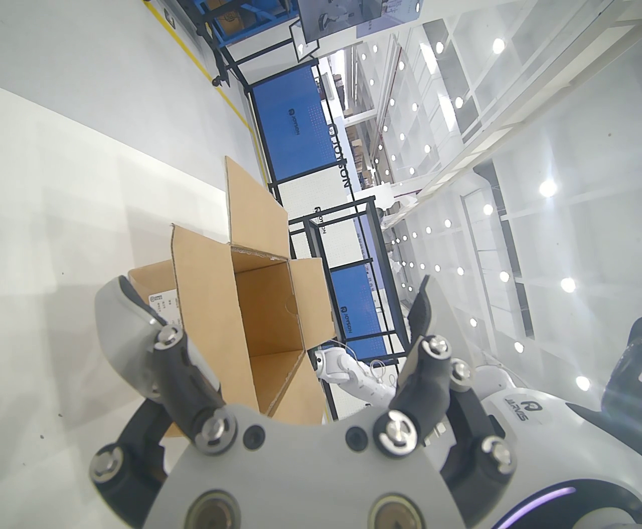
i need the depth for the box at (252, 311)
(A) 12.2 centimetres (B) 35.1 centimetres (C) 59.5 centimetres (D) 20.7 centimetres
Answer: C
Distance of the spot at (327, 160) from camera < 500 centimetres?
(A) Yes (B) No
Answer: A
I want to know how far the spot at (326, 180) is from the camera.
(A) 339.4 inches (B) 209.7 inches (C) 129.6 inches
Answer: C
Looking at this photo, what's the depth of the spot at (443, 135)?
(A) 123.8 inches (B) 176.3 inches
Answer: B
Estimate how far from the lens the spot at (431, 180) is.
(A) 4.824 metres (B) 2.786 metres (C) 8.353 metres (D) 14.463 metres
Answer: A
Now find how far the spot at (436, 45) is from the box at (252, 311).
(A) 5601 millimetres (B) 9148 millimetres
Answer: A
